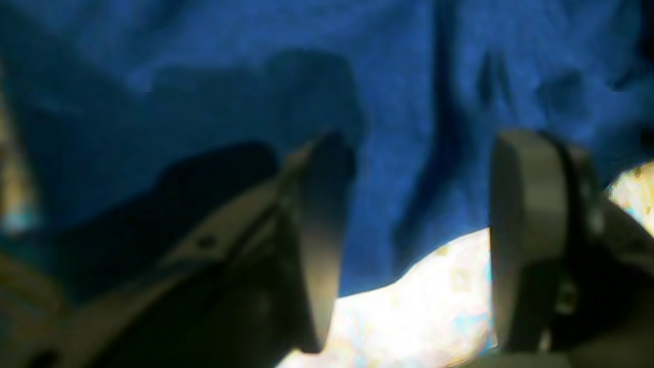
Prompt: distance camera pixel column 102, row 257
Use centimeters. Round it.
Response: 18 cm

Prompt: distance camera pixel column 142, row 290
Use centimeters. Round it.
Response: 8 cm

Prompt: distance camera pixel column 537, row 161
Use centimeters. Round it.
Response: 9 cm

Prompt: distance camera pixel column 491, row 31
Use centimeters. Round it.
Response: 21 cm

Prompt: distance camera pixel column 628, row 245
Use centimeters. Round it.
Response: 8 cm

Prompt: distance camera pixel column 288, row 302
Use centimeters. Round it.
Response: 10 cm

